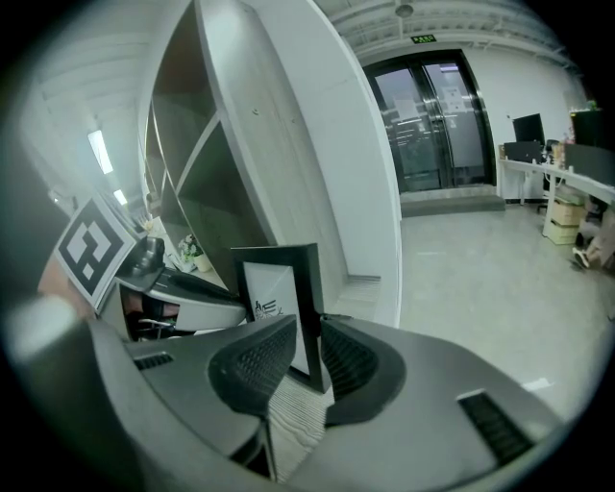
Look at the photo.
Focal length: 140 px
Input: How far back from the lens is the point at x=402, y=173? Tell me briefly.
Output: Seen from the camera, the point at x=402, y=173 lies at a depth of 2263 mm.
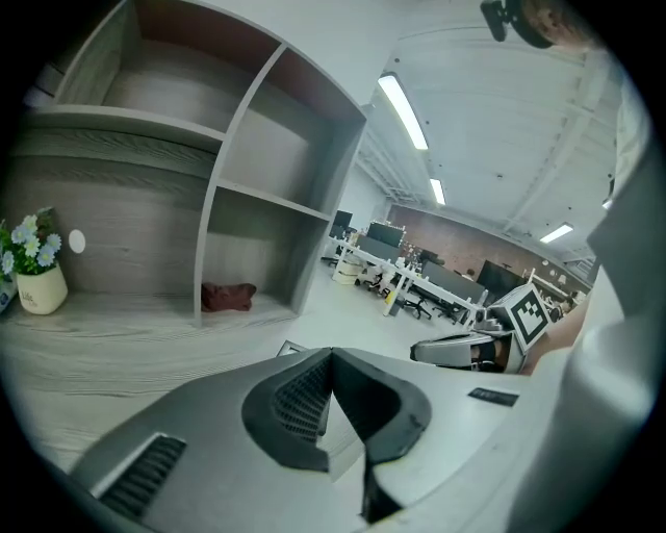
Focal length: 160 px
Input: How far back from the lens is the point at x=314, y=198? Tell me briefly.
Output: Seen from the camera, the point at x=314, y=198 lies at a depth of 415 mm.
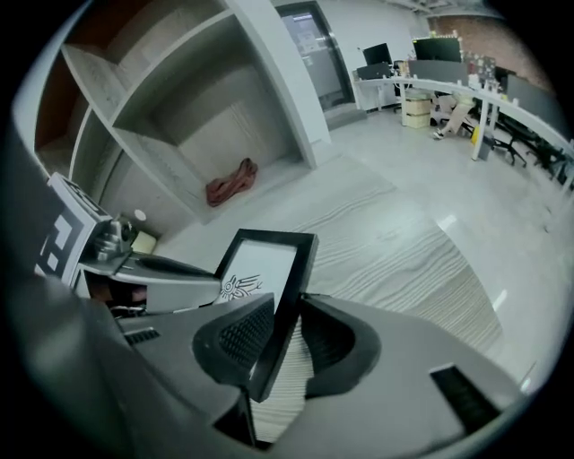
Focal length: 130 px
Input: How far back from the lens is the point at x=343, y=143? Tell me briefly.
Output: Seen from the camera, the point at x=343, y=143 lies at a depth of 1725 mm.
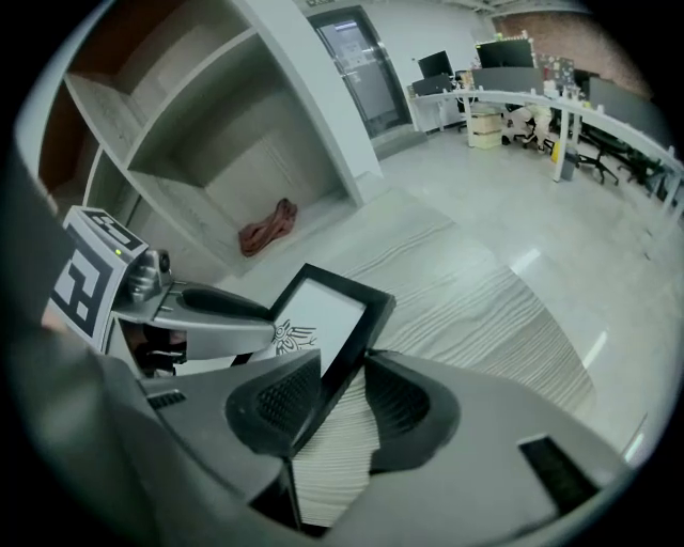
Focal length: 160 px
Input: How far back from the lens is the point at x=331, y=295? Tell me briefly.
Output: Seen from the camera, the point at x=331, y=295 lies at a depth of 145 mm.
